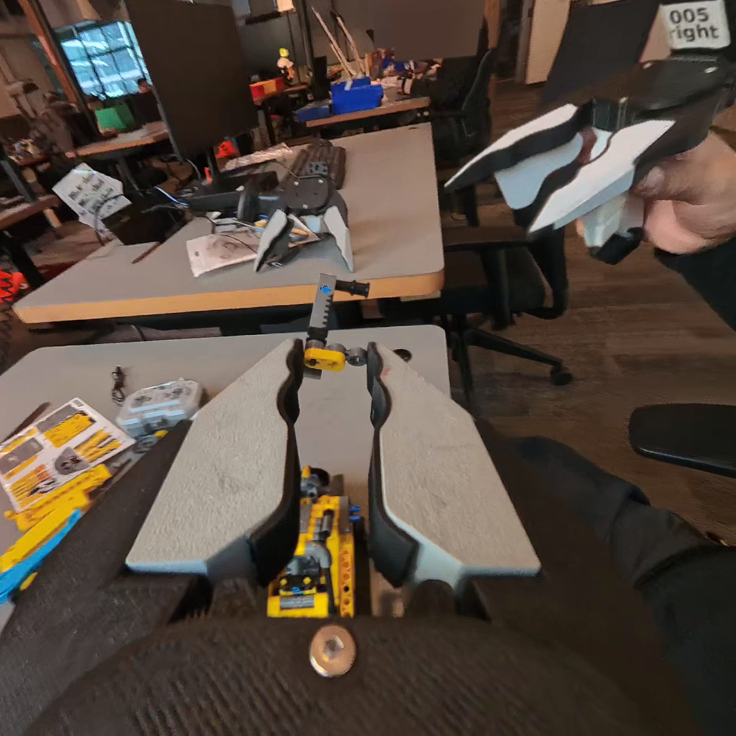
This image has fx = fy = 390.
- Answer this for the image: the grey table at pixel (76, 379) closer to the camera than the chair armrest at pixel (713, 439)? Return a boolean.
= false
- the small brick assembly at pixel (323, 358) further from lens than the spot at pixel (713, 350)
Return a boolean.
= false
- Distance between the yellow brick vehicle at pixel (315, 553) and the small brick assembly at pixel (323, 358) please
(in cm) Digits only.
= 15.2
